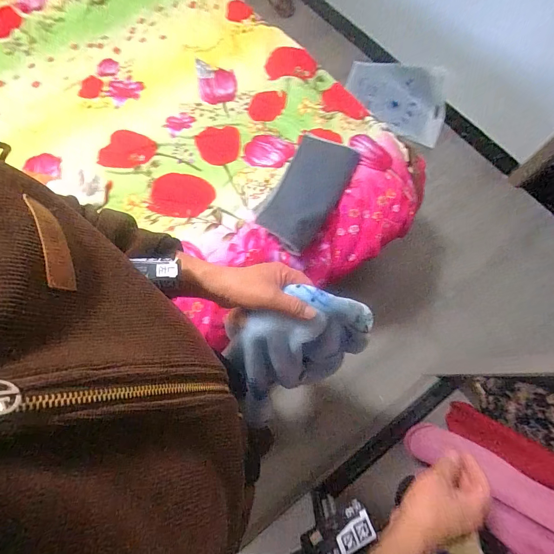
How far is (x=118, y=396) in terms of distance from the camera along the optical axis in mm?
166

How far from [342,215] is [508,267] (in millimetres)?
1041

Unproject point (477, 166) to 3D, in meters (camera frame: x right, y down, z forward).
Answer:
(0.986, -0.544, 1.600)

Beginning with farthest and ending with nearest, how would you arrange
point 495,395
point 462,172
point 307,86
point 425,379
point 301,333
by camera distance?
point 462,172
point 425,379
point 307,86
point 495,395
point 301,333

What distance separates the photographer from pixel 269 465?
46.65 inches

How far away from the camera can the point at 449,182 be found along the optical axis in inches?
62.08

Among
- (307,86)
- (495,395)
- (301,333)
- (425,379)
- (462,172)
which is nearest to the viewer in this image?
(301,333)

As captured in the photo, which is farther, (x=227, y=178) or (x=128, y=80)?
(x=128, y=80)

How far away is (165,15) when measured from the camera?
1.052 meters

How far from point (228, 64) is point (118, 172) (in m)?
0.490

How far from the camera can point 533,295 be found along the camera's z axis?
1383 mm

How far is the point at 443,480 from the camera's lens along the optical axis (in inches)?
14.40

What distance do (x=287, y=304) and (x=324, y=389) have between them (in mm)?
977

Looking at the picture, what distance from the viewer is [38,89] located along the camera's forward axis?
1036 millimetres

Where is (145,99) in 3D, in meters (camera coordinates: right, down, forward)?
(-0.414, -0.558, 1.025)

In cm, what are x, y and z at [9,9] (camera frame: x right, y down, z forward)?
(-88.5, -88.5, 107.8)

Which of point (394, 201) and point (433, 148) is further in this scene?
point (433, 148)

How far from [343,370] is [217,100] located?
1.117 meters

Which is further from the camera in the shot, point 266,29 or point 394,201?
point 266,29

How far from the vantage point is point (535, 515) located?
0.543 metres

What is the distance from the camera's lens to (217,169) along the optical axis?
0.922 meters

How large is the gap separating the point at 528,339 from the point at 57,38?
2019 mm

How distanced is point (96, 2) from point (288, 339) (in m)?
1.350
